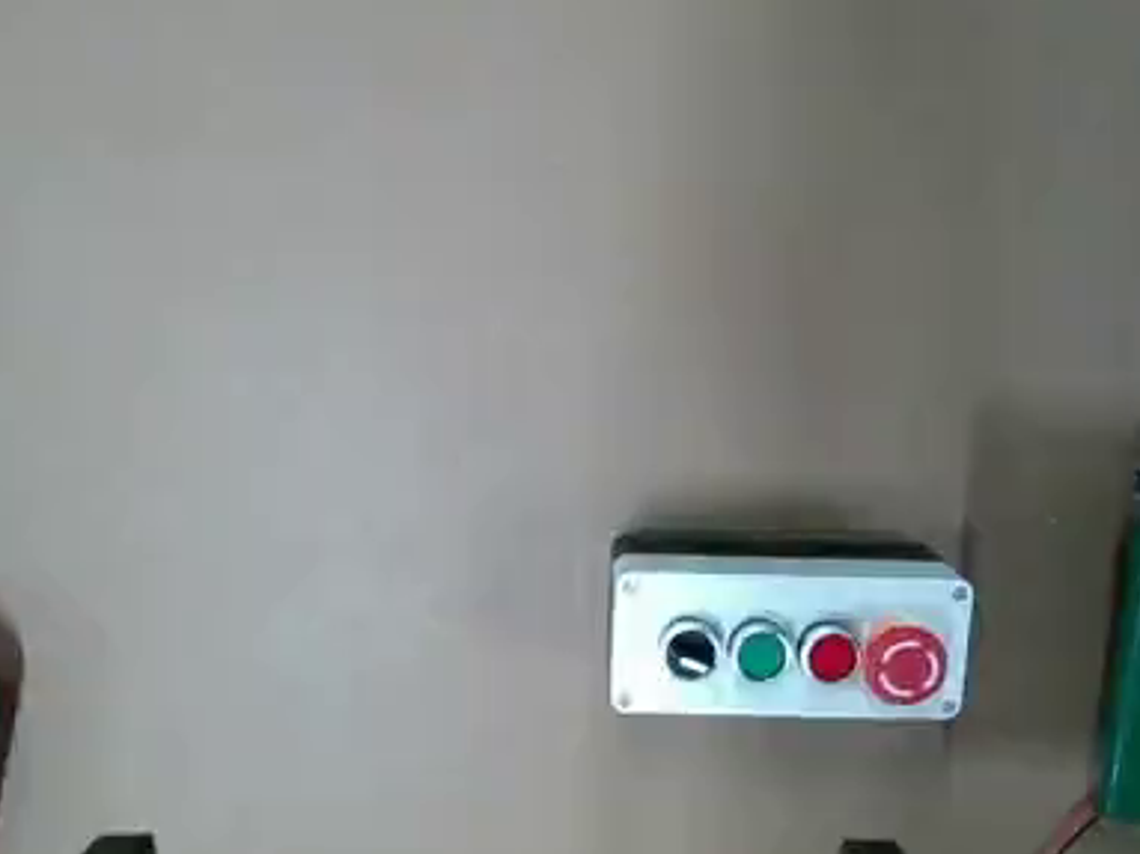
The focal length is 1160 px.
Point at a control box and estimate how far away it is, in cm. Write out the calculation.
Pixel: (793, 635)
Endpoints: (607, 622), (970, 631)
Size in the image = sqrt((970 - 607)^2 + (631 - 622)^2) = 363 px
Real size ≈ 17.3 cm
Distance = focal length * real size / size in the image = 1160 * 17.3 / 363 = 55.3 cm
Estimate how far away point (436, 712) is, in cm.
63.4
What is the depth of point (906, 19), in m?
0.554
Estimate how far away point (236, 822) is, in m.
0.649
